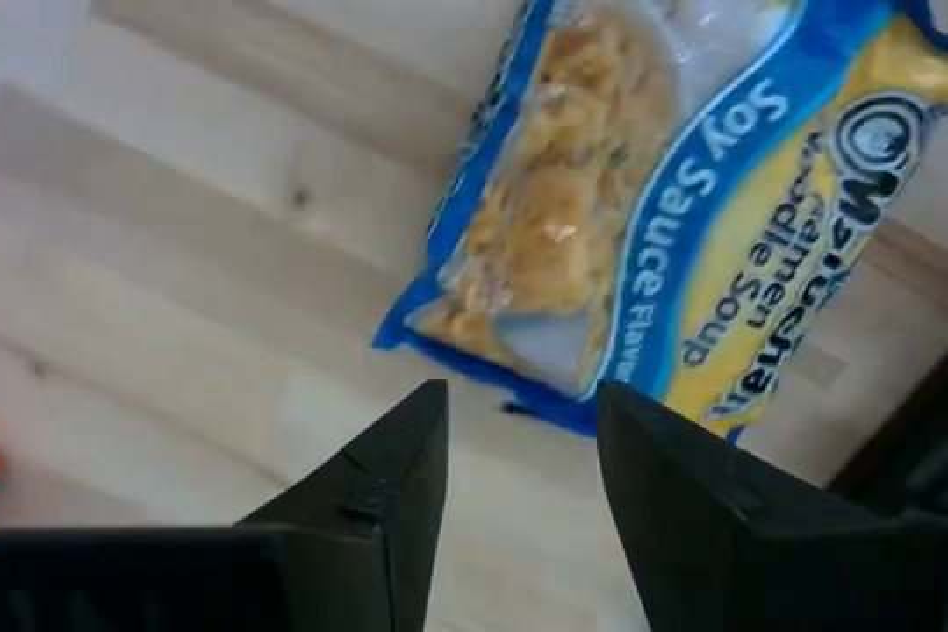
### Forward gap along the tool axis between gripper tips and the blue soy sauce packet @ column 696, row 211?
The axial distance from the jaws to the blue soy sauce packet @ column 696, row 211 is 39 mm.

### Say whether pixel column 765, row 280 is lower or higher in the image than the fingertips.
In the image, pixel column 765, row 280 appears higher than the fingertips.

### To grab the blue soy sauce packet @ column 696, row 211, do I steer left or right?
For alignment with the blue soy sauce packet @ column 696, row 211, the direction of travel is right.

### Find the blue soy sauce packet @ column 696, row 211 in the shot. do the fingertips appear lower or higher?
The fingertips are lower in the shot.

